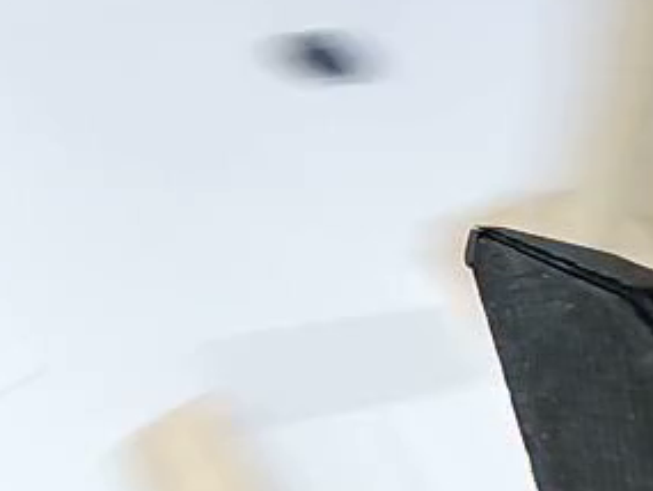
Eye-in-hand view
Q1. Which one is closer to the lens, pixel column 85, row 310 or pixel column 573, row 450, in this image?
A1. pixel column 573, row 450

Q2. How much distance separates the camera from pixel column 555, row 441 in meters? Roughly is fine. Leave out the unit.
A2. 0.09

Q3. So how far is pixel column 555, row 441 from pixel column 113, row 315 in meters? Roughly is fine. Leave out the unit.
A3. 0.24

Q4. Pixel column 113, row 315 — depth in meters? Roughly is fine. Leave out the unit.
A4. 0.29

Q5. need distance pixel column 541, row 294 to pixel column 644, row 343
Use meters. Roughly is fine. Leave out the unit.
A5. 0.02

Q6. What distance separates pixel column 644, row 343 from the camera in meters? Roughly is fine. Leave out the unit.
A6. 0.07

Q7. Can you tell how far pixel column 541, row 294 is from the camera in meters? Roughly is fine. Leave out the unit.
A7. 0.09

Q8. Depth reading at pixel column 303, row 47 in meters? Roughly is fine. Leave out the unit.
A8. 0.45

